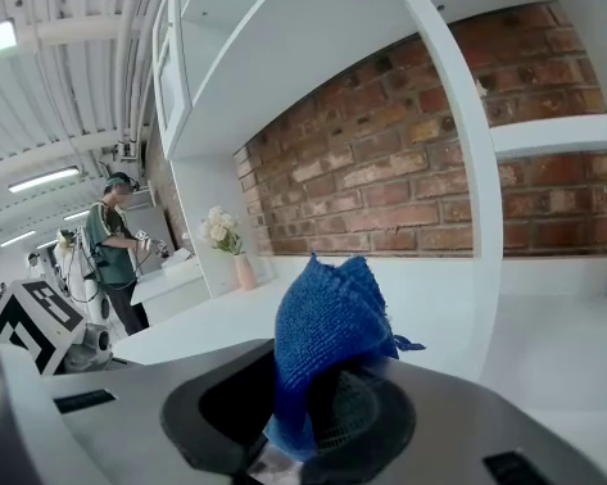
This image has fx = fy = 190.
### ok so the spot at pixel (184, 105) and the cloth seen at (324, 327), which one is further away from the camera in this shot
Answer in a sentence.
I'd go with the spot at pixel (184, 105).

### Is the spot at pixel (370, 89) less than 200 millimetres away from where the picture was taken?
No.

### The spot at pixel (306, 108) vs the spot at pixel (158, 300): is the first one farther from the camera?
No.

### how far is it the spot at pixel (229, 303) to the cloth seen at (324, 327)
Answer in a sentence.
The distance is about 576 millimetres.

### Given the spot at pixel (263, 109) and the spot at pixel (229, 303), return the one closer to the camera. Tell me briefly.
The spot at pixel (263, 109), I think.

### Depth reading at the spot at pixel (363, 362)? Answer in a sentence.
The camera is 76 millimetres from the spot at pixel (363, 362).

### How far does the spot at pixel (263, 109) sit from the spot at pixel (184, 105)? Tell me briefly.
199 millimetres or so.

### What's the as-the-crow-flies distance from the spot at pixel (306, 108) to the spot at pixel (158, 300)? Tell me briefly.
roughly 1213 millimetres

